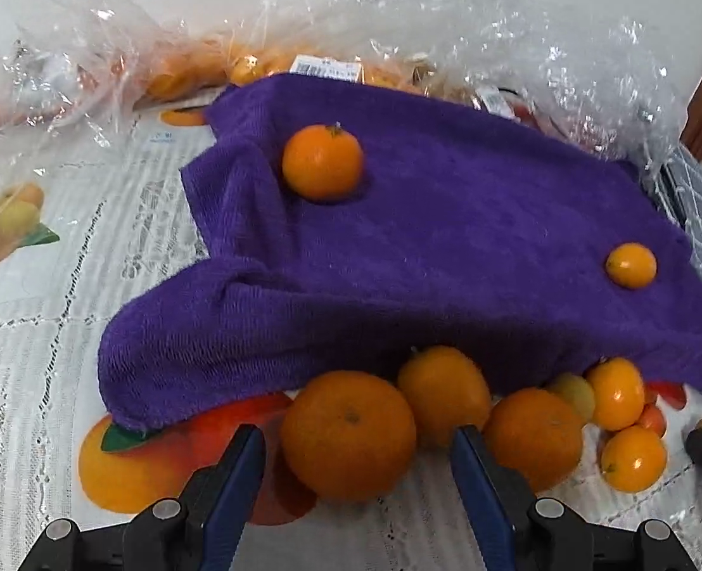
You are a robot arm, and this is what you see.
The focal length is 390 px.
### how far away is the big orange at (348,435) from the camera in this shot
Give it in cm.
It's 10.1 centimetres away.

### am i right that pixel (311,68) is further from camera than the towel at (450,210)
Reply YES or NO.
YES

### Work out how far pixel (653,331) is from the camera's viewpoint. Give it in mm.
152 millimetres from the camera.

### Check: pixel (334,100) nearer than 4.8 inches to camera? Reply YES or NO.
NO

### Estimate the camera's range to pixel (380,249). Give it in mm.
The camera is 190 millimetres from pixel (380,249).

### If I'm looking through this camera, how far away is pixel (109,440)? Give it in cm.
Close to 10.6 centimetres.

